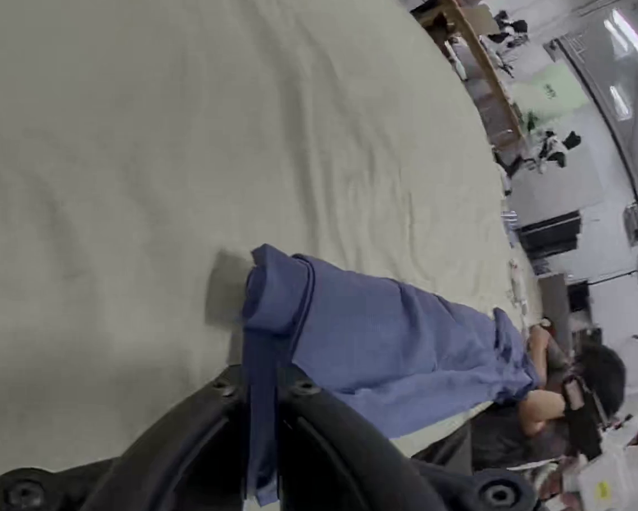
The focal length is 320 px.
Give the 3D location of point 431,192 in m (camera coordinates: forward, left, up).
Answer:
(0.412, -0.154, 0.081)

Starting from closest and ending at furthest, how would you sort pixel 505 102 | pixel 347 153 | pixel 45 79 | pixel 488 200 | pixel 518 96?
pixel 45 79 < pixel 347 153 < pixel 488 200 < pixel 505 102 < pixel 518 96

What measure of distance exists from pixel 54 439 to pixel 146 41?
0.194m

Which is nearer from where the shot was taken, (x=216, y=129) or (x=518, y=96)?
(x=216, y=129)

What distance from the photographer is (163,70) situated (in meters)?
0.136

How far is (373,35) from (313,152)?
14.18 inches

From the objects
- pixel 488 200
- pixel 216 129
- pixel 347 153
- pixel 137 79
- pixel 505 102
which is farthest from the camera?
pixel 505 102

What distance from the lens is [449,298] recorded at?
0.385 metres

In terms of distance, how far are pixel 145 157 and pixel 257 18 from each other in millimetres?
176

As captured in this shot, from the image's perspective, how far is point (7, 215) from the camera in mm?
75

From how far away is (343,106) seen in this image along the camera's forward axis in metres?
0.277

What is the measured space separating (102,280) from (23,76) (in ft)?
0.321

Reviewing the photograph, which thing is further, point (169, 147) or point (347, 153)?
point (347, 153)

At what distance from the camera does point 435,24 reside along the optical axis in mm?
1844

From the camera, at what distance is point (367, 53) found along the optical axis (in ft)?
1.236

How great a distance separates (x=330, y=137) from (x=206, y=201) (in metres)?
0.137

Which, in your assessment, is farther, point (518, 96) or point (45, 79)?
point (518, 96)

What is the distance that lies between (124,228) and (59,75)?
0.258ft

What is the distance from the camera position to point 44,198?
0.086m

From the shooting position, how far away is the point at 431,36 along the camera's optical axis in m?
1.911

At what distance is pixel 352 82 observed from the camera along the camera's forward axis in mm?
308

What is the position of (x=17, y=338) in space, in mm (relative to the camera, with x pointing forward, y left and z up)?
(73, 100, -32)

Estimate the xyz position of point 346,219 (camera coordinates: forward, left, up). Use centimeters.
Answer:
(23.6, -2.0, 2.6)
